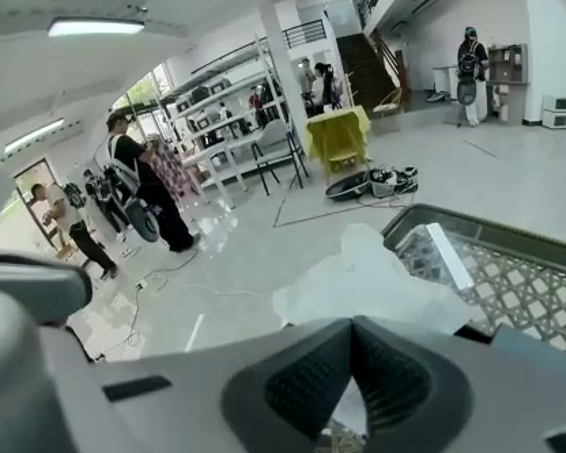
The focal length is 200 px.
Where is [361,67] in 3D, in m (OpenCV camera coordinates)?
(1.906, -4.562, 4.638)

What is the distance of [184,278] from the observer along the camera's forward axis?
187.4 centimetres

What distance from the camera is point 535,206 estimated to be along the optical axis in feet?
2.320

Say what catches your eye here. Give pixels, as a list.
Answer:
- staircase [365, 59]

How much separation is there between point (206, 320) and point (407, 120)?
372.5cm

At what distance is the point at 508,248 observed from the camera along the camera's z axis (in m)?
0.209

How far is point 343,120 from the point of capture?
173.0 cm

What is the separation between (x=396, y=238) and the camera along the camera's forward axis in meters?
0.357

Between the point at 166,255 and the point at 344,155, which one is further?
the point at 166,255

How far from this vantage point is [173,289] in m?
1.817

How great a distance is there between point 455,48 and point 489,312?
530.2 centimetres

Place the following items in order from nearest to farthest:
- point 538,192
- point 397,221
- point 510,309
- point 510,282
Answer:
1. point 510,309
2. point 510,282
3. point 397,221
4. point 538,192

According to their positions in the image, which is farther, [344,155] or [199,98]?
[199,98]

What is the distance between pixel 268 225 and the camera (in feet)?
6.459

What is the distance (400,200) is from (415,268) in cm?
135.5

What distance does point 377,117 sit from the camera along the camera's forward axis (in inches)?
115.08

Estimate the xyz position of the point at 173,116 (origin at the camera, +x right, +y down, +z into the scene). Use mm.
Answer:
(-1935, -1775, 3267)

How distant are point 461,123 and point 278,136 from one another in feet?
9.762
